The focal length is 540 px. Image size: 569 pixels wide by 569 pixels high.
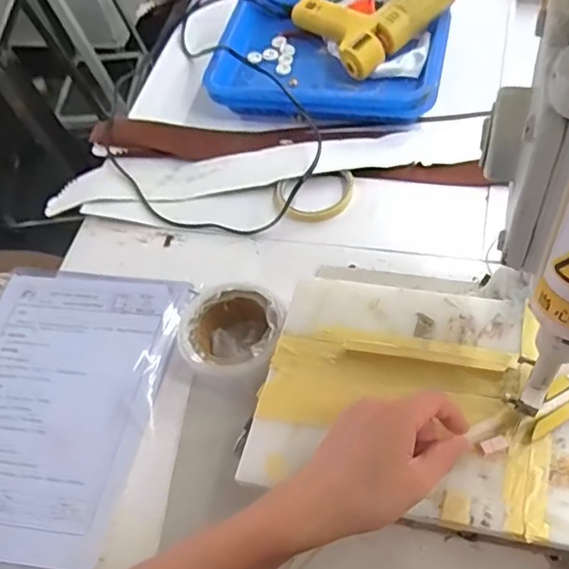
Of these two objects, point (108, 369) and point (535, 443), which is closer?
point (535, 443)

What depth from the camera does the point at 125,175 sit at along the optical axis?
0.693 meters

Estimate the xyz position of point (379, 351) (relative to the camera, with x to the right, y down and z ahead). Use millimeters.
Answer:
(80, 59, 433)

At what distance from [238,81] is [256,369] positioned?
0.425m

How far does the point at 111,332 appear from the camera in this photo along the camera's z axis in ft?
1.909

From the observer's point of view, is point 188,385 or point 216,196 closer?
point 188,385

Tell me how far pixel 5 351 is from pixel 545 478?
0.532 meters

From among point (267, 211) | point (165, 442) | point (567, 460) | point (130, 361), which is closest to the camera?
point (567, 460)

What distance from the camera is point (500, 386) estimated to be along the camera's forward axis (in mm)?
404

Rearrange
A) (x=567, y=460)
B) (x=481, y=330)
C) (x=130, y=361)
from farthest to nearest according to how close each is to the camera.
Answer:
(x=130, y=361) > (x=481, y=330) > (x=567, y=460)

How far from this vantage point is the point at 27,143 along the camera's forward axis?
70.93 inches

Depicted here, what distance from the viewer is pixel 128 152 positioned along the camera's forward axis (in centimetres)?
70.2

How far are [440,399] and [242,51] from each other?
1.891 ft

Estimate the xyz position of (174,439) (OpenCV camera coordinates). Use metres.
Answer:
(-0.101, 0.150, 0.503)

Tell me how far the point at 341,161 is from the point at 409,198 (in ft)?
0.293

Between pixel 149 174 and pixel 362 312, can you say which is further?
pixel 149 174

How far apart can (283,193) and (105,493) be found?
14.47 inches

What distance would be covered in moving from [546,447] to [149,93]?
66.1cm

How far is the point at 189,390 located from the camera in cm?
52.3

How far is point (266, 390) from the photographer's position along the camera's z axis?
445 mm

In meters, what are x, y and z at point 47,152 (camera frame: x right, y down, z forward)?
(-0.668, -0.347, 1.782)

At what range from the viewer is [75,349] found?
0.584m

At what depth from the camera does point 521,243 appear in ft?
0.862
